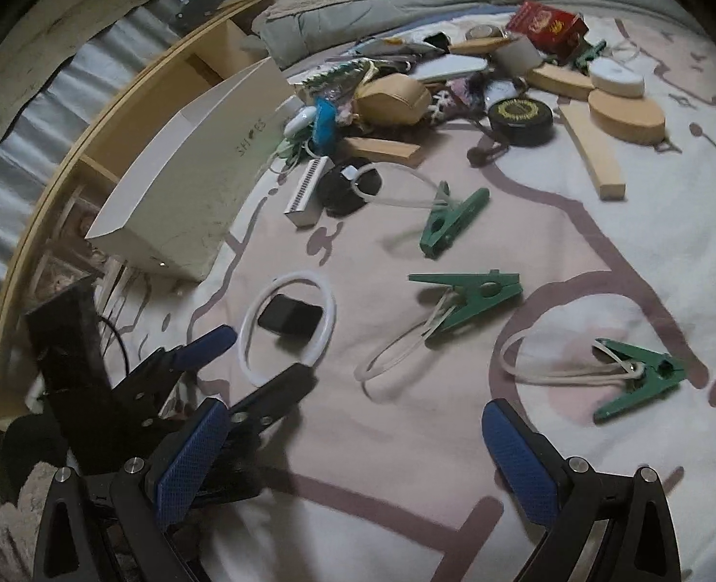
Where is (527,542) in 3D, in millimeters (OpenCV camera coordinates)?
(65, 92, 68)

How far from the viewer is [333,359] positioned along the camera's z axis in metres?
0.158

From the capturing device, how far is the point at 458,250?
0.494 feet

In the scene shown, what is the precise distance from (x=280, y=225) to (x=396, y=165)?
4.35 inches

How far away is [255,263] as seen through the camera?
0.808 ft

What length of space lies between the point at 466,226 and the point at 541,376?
8.8 cm

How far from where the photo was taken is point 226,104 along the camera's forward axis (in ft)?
0.895

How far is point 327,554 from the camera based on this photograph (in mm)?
99

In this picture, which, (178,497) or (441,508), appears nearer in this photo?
(178,497)

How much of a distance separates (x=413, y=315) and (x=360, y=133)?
7.58 inches

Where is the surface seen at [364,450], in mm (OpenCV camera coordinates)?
(3, 73, 123)

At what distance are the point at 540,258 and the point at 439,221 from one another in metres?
0.058

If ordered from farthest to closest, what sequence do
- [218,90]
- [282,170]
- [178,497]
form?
[218,90]
[282,170]
[178,497]

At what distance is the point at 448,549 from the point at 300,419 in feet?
0.331

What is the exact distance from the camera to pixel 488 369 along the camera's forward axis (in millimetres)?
116

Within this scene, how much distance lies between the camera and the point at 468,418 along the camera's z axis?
11.0cm

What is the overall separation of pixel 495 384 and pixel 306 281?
136mm

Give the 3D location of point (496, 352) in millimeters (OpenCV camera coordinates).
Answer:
(60, 26, 118)

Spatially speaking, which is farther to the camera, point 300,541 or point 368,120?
point 368,120

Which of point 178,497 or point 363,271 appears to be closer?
point 178,497

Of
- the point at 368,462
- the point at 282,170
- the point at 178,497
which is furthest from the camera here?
the point at 282,170

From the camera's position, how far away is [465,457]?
10.2cm

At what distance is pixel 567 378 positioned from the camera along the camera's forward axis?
0.096 m
